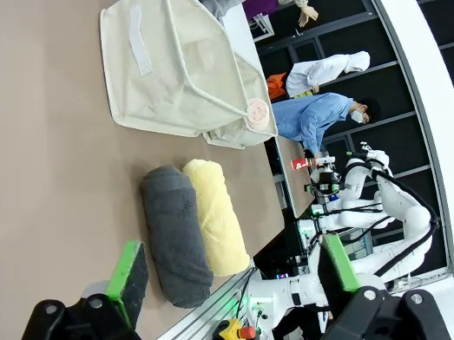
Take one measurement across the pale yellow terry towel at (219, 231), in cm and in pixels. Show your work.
True span: about 21.9 cm
Edges: (197, 159), (232, 273)
Span in pixels = sqrt((232 - 197)^2 + (273 - 159)^2) = 119 px
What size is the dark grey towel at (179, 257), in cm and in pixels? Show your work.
True span: about 20.8 cm
Edges: (160, 167), (190, 307)
Span in pixels = sqrt((190 - 160)^2 + (307 - 167)^2) = 143 px
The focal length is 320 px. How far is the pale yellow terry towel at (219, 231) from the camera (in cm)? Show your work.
Distance = focal length * true span / span in pixels = 320 * 21.9 / 119 = 58.9 cm
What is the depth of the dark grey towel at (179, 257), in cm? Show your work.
Distance = focal length * true span / span in pixels = 320 * 20.8 / 143 = 46.5 cm
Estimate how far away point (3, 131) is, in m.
0.267
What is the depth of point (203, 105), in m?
0.497
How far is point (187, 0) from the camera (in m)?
0.529
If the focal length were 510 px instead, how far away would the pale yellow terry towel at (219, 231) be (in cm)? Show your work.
Distance = focal length * true span / span in pixels = 510 * 21.9 / 119 = 93.9 cm
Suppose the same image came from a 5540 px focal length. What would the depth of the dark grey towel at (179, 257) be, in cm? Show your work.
Distance = focal length * true span / span in pixels = 5540 * 20.8 / 143 = 805.8 cm
